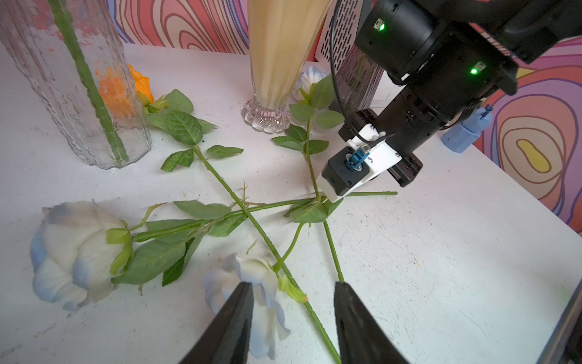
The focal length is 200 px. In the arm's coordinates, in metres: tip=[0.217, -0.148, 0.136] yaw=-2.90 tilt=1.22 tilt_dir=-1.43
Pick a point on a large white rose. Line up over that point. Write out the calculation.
Large white rose: pixel (72, 252)
Spot straight below the gripper: (255, 334)
Error right in the picture ≈ -0.137 m
Error up in the picture ≈ 0.033 m
Picture right, in the arm's axes = (cos(yaw), sin(yaw)) = (cos(-2.90), sin(-2.90)) = (-0.971, -0.239)
Picture up, in the arm's axes = (-sin(yaw), cos(yaw)) = (0.239, -0.971)
Move = error right · picture right + error up · picture up = -0.137 · (-0.971, -0.239) + 0.033 · (0.239, -0.971) = (0.141, 0.001) m
New position = tip + move = (0.217, -0.148) + (0.141, 0.001) = (0.358, -0.147) m
Distance to move = √(0.141² + 0.001²) = 0.141 m
Lined up to begin with (within 0.02 m)? 0.141 ≥ 0.02, so no
